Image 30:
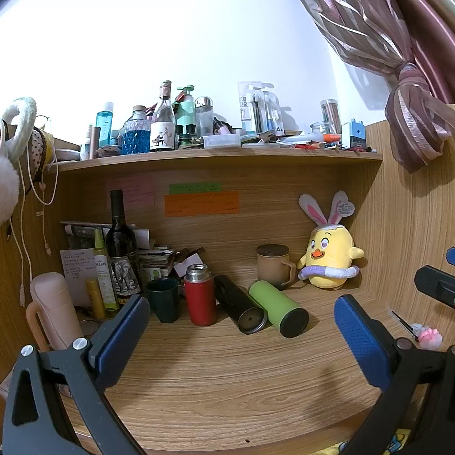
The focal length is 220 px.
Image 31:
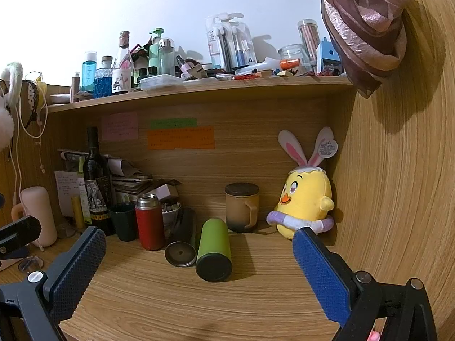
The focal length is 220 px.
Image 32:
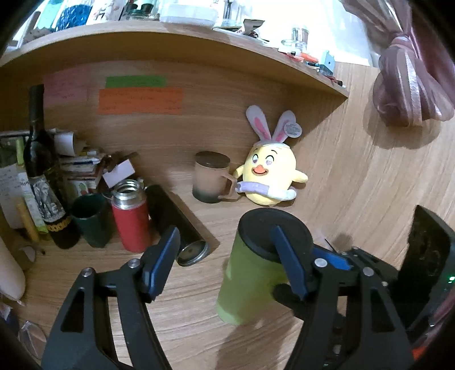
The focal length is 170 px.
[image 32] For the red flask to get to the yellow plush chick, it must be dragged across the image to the right.
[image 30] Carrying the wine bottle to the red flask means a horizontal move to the right in the frame.
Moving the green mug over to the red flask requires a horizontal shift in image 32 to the left.
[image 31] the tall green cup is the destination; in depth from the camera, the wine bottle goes closer
